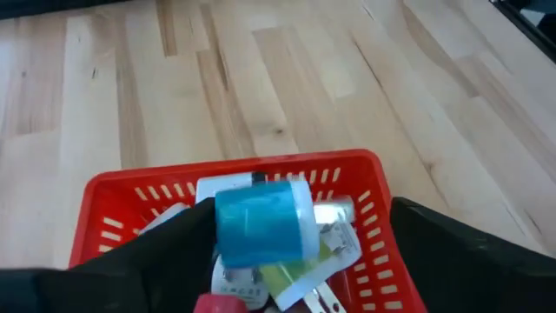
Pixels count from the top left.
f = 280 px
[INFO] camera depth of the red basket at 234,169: 14.3 centimetres
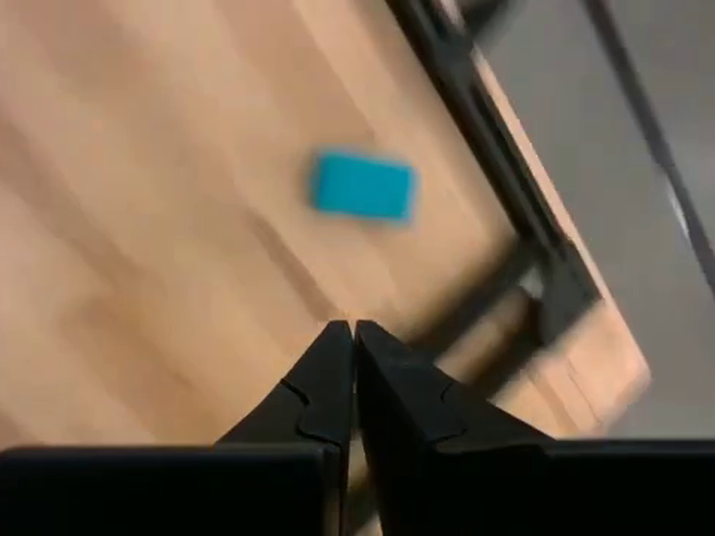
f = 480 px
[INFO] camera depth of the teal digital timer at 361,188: 29.9 centimetres
